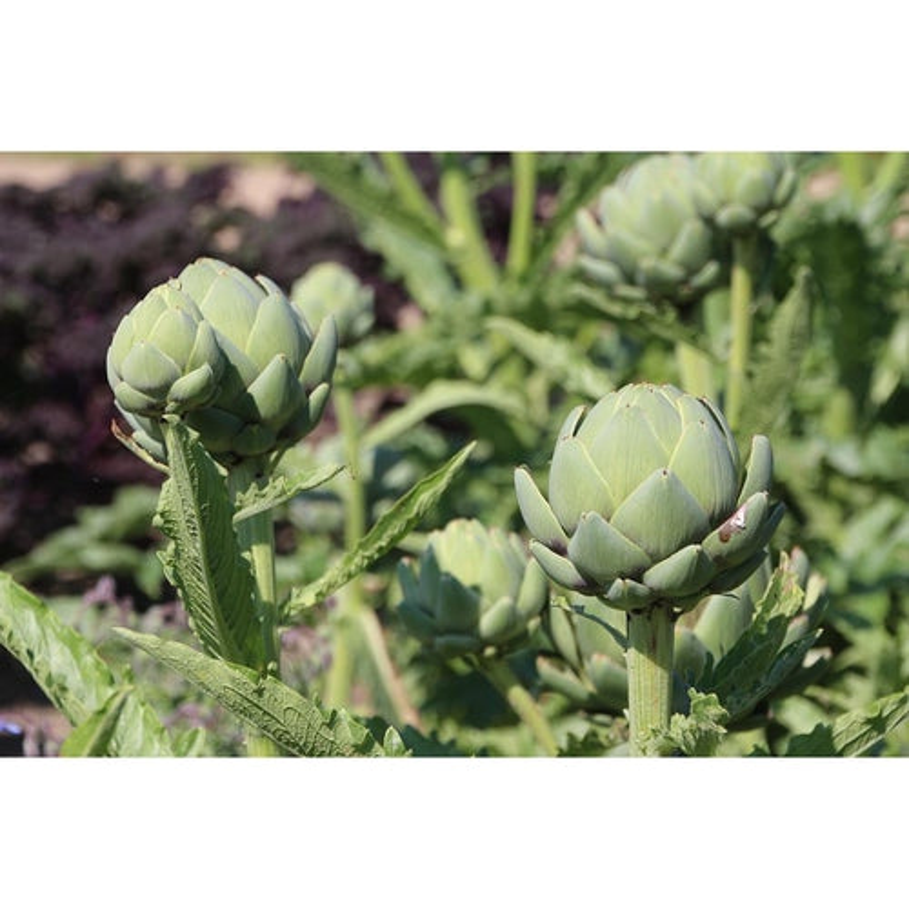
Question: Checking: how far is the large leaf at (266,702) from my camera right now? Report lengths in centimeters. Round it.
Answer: 102 centimeters

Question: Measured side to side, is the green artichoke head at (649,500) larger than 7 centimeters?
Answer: yes

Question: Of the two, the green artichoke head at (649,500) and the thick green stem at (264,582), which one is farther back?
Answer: the thick green stem

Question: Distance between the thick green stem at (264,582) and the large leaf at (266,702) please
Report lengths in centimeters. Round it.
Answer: 10 centimeters

